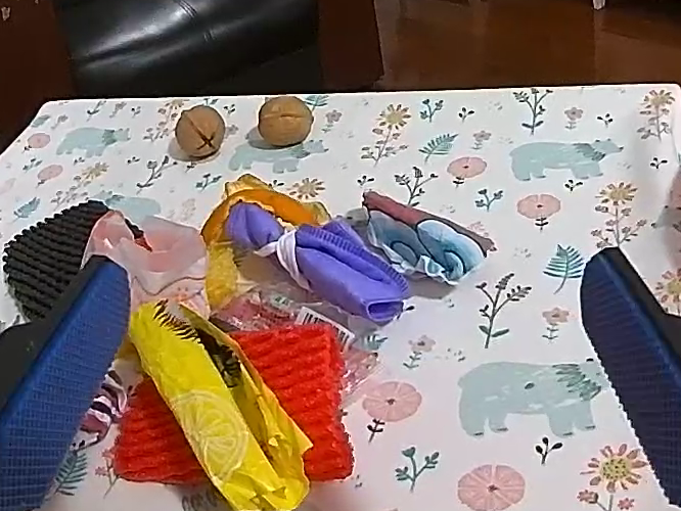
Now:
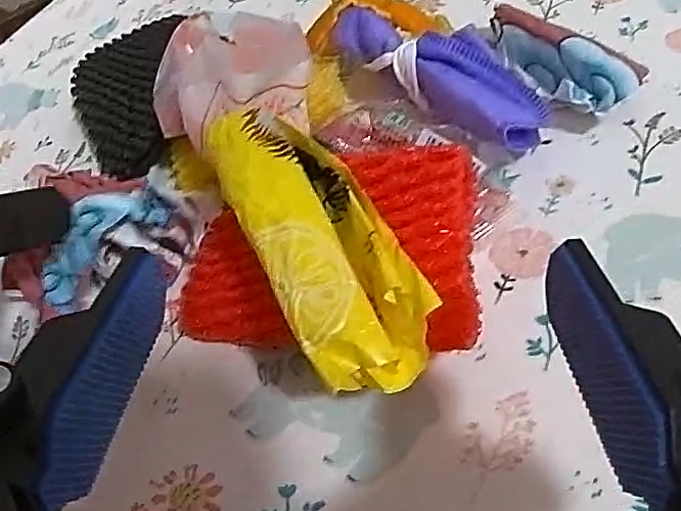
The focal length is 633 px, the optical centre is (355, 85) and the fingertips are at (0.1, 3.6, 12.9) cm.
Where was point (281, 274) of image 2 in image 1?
[192, 428]
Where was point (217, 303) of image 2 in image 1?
[144, 452]
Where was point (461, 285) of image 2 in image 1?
[332, 432]
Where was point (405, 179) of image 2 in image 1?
[285, 352]
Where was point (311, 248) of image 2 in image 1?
[213, 409]
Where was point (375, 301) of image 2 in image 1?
[263, 446]
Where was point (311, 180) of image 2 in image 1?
[211, 355]
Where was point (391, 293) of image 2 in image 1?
[274, 440]
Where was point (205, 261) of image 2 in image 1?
[131, 419]
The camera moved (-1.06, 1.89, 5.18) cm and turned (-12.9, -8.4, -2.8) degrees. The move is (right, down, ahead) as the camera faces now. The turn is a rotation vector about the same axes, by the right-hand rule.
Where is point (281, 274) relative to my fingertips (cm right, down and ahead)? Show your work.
In image 1: (192, 428)
Lens distortion: too large to triangulate
Depth ≈ 14.7 cm
Right of the camera ≈ -1.8 cm
Down from the camera ≈ 4.6 cm
From the fingertips = (right, down, depth) − fingertips = (-1.8, 4.6, 14.7) − (0.1, 3.6, 12.9) = (-1.9, 1.0, 1.8) cm
Would the fingertips close on that exact spot? maybe
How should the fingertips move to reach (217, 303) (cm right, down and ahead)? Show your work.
In image 1: (144, 452)
Lens distortion: too large to triangulate
Depth ≈ 18.3 cm
Right of the camera ≈ -4.3 cm
Down from the camera ≈ 6.7 cm
From the fingertips = (right, down, depth) − fingertips = (-4.3, 6.7, 18.3) − (0.1, 3.6, 12.9) = (-4.4, 3.1, 5.4) cm
Would the fingertips close on that exact spot? no
